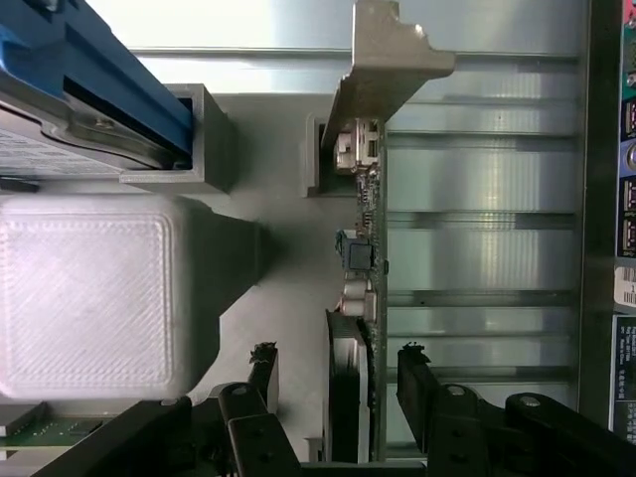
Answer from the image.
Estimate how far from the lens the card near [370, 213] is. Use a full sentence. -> The z-distance from the camera to the card near [370, 213] is 0.122 m.
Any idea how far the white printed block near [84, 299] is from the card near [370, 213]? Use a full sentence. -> Taking depth into account, the white printed block near [84, 299] and the card near [370, 213] are 0.087 m apart.
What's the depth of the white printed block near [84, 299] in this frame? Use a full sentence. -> Looking through the camera, the white printed block near [84, 299] is about 0.051 m away.
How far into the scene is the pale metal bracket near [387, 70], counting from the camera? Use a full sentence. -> The estimated depth of the pale metal bracket near [387, 70] from the camera is 0.072 m.
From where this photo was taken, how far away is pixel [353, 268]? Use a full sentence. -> Along the camera's viewing axis, pixel [353, 268] is 0.121 m out.
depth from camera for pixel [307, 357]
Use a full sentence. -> Pixel [307, 357] sits 0.194 m from the camera.
